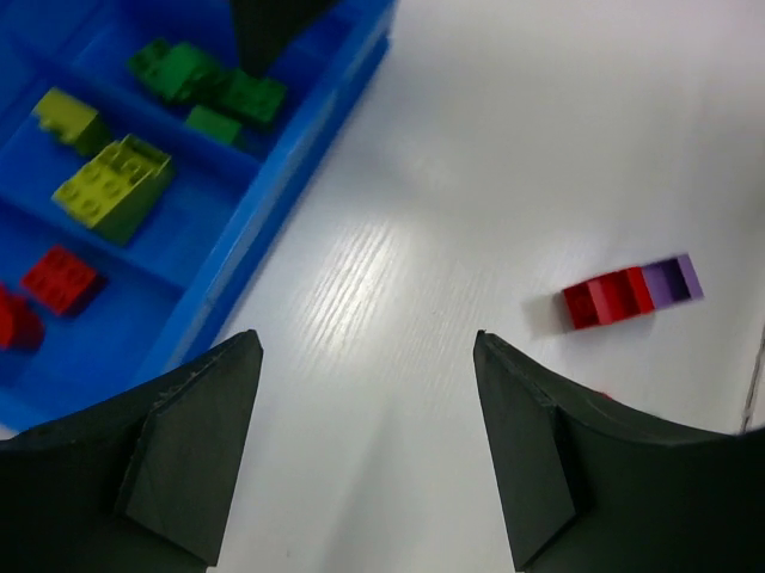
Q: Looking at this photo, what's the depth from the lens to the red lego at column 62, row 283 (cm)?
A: 27.9cm.
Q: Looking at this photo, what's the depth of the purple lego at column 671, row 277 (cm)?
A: 31.6cm.
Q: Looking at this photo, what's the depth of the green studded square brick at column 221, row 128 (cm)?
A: 30.0cm.
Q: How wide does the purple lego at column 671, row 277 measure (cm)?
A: 3.3cm.
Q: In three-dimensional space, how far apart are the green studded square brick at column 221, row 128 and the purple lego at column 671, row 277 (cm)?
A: 31.5cm.
